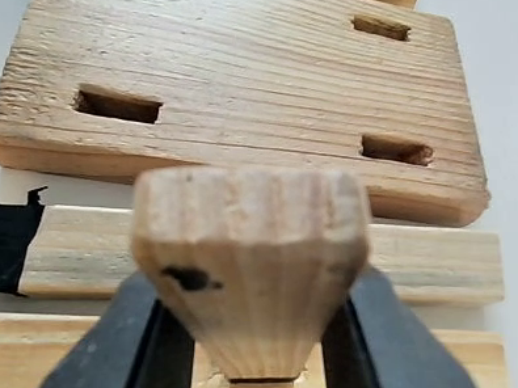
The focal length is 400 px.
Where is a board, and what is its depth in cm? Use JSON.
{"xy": [152, 59], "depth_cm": 16.8}
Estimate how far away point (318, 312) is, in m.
0.07
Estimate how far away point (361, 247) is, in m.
0.06
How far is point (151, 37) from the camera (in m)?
0.17
